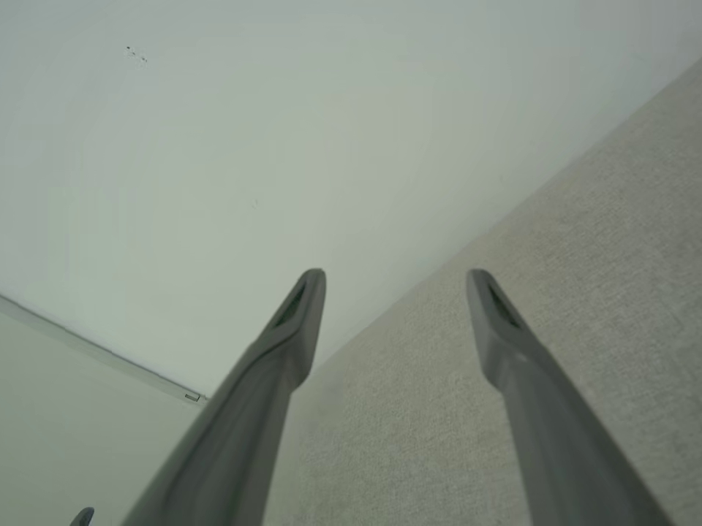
(1) Point <358, 421> — depth? I need it in cm.
Solution: about 38.4 cm
(2) Point <358, 421> to point <549, 73>, how far? I need it in cm.
Solution: about 51.0 cm
(3) For this image, determine the depth of point <461, 153>. I need it in cm.
Solution: about 54.2 cm
